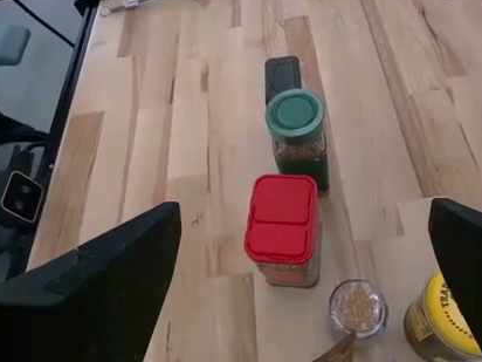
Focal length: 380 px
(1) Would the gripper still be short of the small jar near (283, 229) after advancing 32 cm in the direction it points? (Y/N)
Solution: N
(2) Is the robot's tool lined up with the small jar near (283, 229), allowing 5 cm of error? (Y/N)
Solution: N
